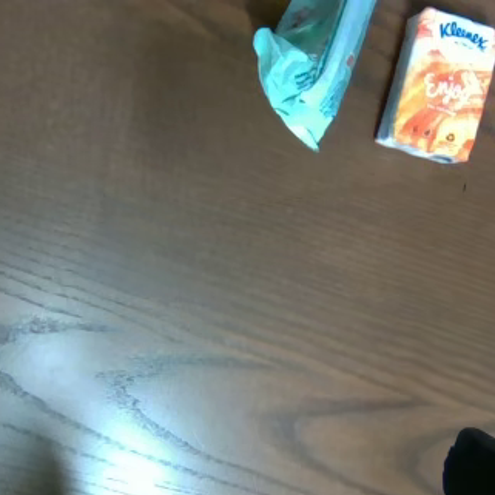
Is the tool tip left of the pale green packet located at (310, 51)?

yes

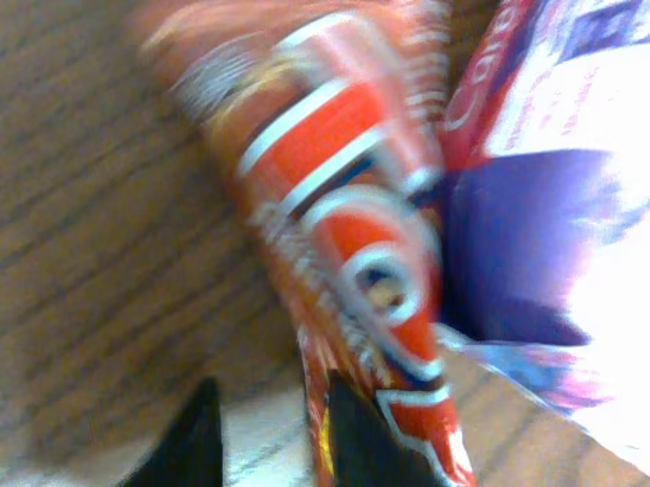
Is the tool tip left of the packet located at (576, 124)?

yes

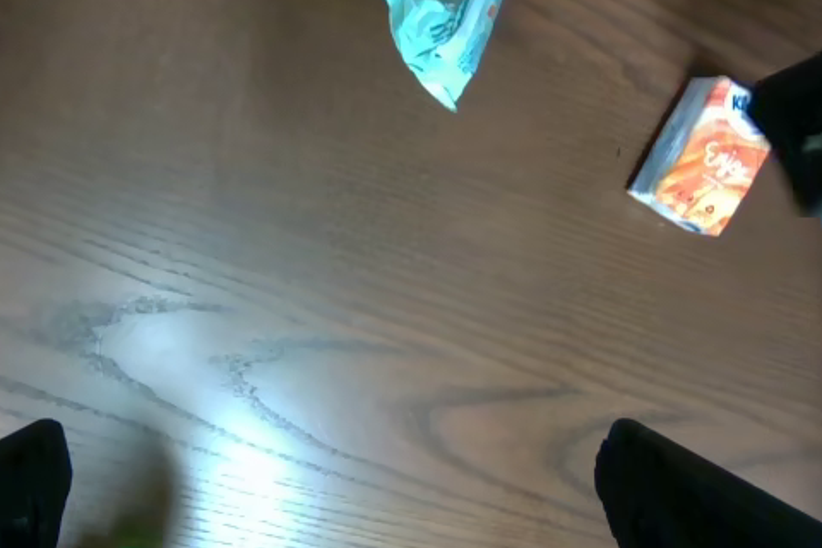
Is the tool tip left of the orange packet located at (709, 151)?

yes

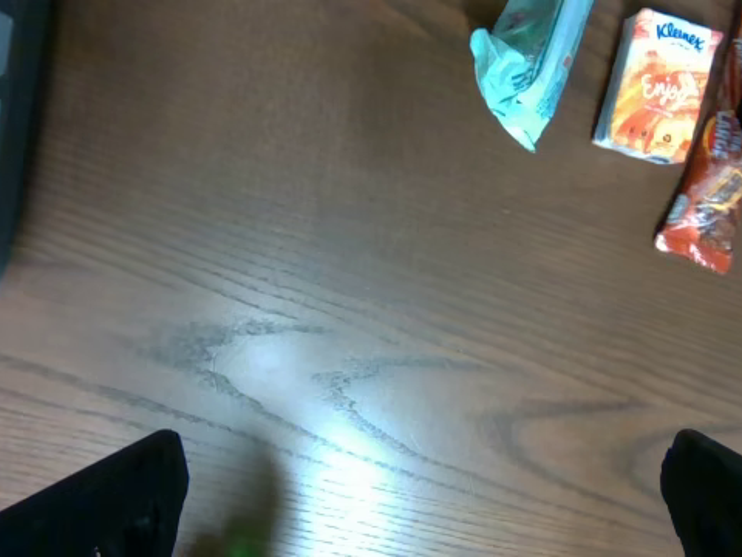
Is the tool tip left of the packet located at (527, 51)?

yes

